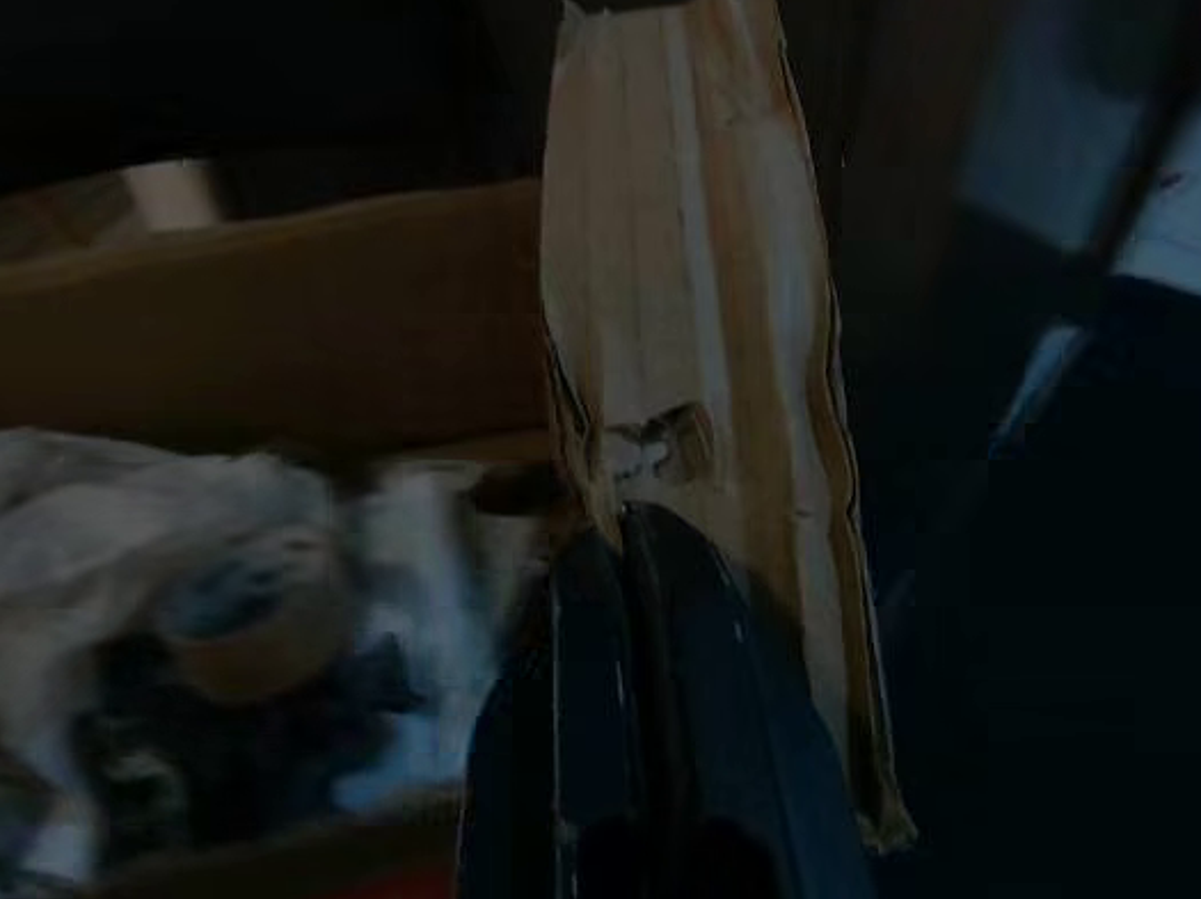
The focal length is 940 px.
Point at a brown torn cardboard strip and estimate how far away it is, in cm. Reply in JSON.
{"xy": [682, 257], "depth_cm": 13.7}
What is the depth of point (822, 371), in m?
0.126
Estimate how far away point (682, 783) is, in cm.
7.0
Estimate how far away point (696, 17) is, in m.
0.156
